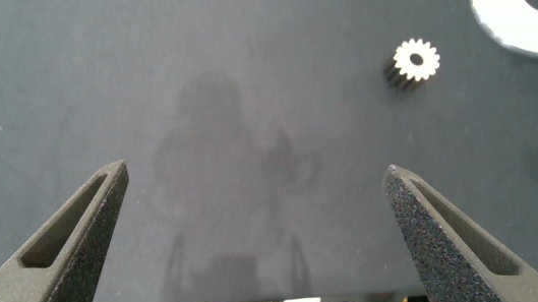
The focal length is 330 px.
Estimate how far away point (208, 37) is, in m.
0.345
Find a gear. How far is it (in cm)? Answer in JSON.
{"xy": [413, 65], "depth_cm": 31.1}
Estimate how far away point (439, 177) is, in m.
0.318
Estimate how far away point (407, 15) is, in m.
0.346
